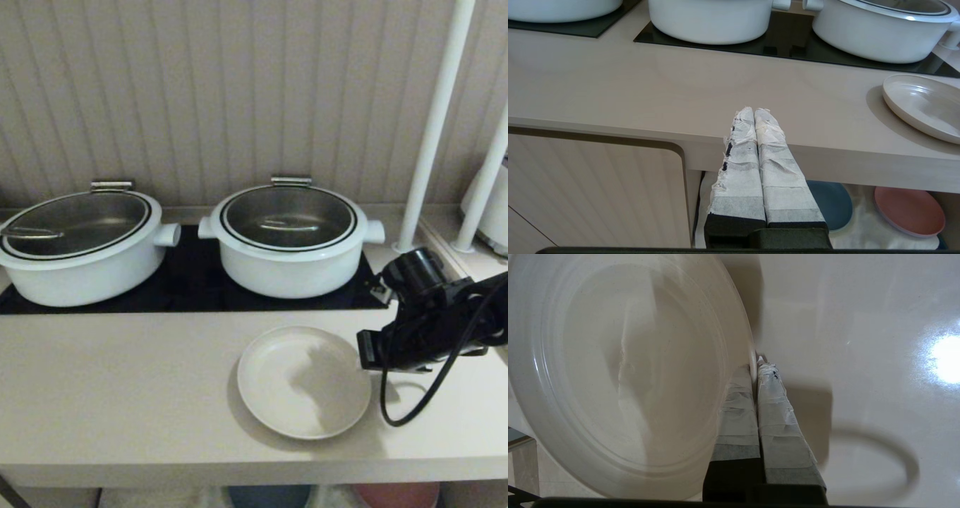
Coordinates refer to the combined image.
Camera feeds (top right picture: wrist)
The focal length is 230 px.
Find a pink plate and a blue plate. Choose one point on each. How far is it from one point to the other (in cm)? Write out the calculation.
Pink plate: pixel (909, 211), depth ≈ 74.1 cm
Blue plate: pixel (831, 204), depth ≈ 74.4 cm
Offset across the image ≈ 25.4 cm
Depth offset = 74.4 − 74.1 = 0.3 cm
Total distance = √(offset across the image² + depth offset²) = √(25.4² + 0.3²) = 25.4 cm
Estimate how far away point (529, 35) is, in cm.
50.4
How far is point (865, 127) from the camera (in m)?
0.383
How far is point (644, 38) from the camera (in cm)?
53.8
